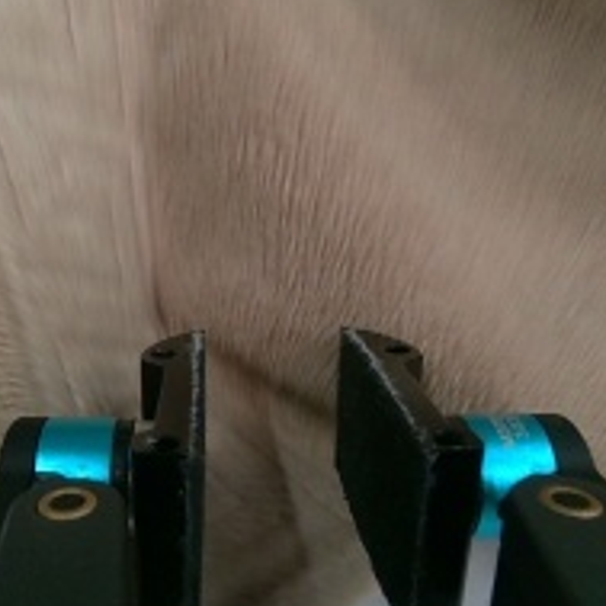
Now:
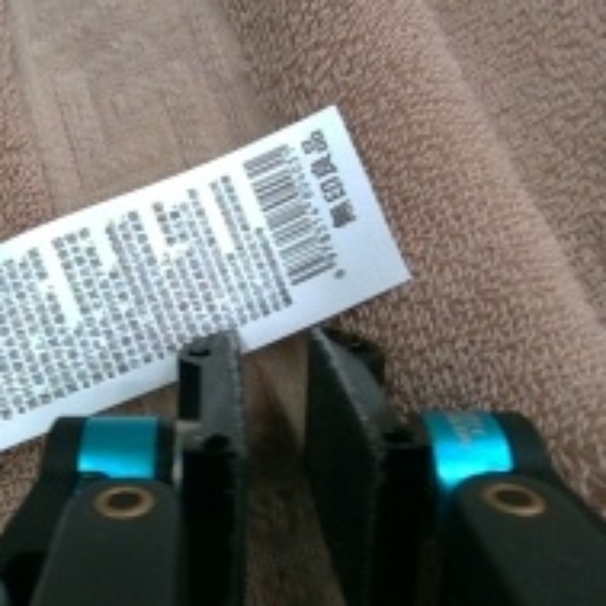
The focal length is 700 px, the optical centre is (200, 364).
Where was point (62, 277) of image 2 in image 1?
moved
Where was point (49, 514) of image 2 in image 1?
on the gripper
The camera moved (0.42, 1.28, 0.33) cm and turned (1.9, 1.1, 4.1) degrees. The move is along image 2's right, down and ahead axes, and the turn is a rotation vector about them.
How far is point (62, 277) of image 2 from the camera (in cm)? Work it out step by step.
In image 1: it moved, so can't triangulate
Estimated depth ≈ 11.2 cm
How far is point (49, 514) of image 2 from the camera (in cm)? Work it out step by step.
In image 1: it moves with the camera, so can't triangulate
Estimated depth ≈ 7.4 cm
